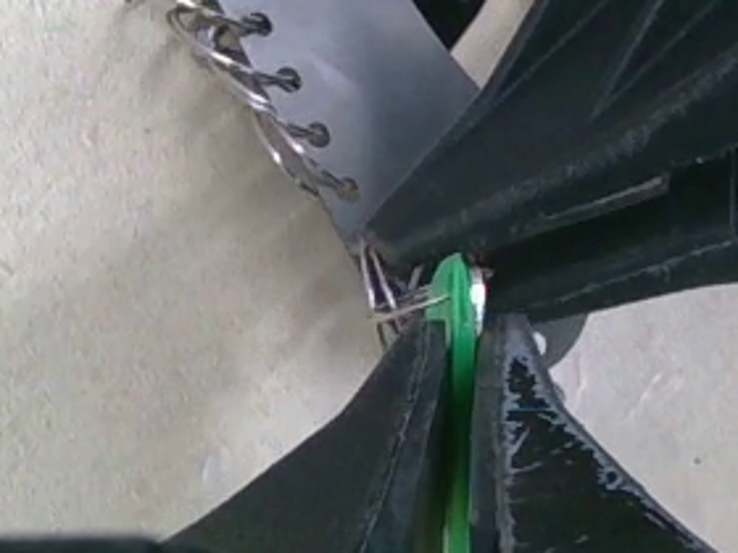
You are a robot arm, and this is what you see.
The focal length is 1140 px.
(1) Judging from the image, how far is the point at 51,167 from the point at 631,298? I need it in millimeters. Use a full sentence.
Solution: The Euclidean distance from the point at 51,167 to the point at 631,298 measures 93 millimeters.
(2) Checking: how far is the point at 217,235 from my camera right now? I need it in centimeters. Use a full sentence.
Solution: The estimated depth of the point at 217,235 from the camera is 19.4 centimeters.
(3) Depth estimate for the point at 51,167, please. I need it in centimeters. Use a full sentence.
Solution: The point at 51,167 sits 18.5 centimeters from the camera.
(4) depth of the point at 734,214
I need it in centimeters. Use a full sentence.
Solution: Relative to the camera, the point at 734,214 sits at a depth of 14.0 centimeters.
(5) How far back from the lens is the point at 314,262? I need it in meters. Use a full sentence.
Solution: The distance between the lens and the point at 314,262 is 0.200 meters.
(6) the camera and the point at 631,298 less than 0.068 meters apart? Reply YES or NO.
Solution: NO
